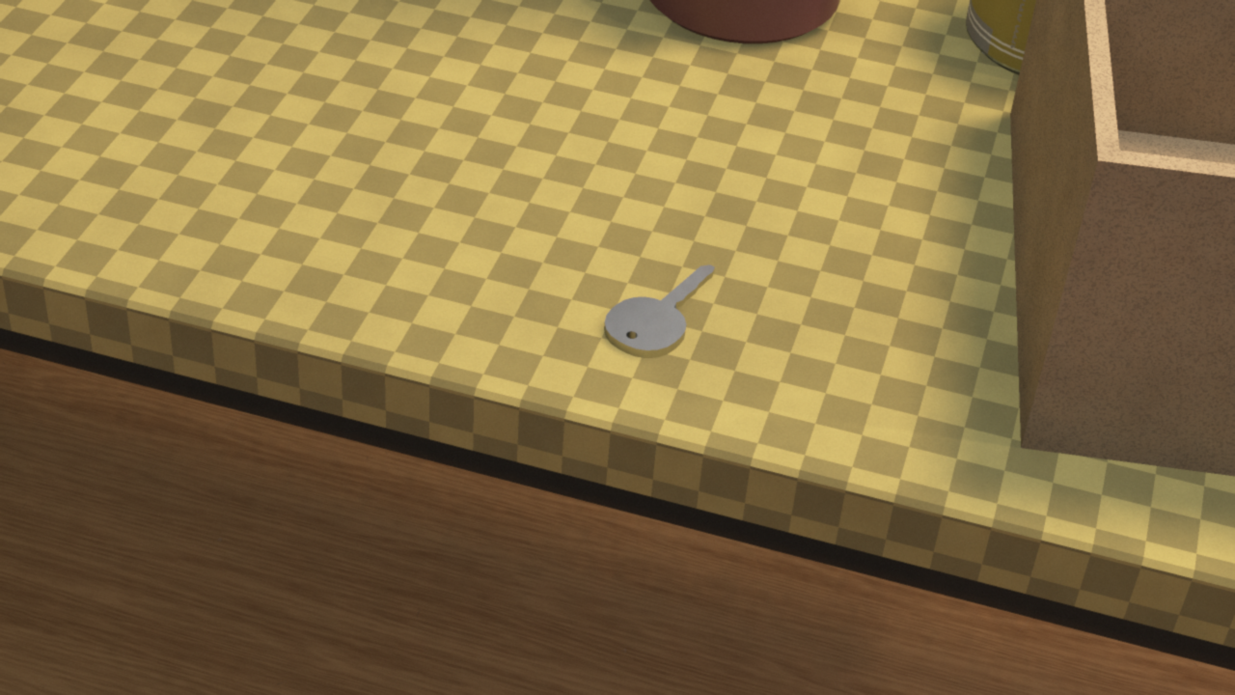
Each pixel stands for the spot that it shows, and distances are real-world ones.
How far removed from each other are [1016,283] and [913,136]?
97mm

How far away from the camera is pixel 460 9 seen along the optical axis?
0.870 metres

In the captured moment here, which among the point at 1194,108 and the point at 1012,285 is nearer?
the point at 1012,285

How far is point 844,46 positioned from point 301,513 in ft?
3.197

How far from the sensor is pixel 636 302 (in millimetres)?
725

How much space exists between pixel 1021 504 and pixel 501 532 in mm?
1090

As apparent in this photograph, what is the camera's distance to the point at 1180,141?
2.700 feet

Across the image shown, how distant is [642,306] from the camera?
2.373 ft

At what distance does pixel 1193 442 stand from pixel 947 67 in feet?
0.799

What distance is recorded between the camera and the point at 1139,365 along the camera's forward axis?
65.6cm

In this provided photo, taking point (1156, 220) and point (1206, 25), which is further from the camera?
point (1206, 25)

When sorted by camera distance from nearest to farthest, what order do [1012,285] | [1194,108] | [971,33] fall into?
[1012,285], [1194,108], [971,33]

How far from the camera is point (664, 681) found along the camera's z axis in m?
1.615

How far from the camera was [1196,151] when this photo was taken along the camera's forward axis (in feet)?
2.685

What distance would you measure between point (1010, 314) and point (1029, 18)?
0.158 meters

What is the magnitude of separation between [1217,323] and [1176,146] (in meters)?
0.197

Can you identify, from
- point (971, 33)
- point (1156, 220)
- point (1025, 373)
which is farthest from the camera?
point (971, 33)

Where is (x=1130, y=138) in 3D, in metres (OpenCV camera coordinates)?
(0.208, -0.085, 0.822)

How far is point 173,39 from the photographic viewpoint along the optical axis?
83.9cm

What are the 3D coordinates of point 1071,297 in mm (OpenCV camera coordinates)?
(143, -16, 641)

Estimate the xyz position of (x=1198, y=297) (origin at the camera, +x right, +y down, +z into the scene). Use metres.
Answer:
(0.182, -0.016, 0.635)

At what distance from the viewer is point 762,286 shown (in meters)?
0.742
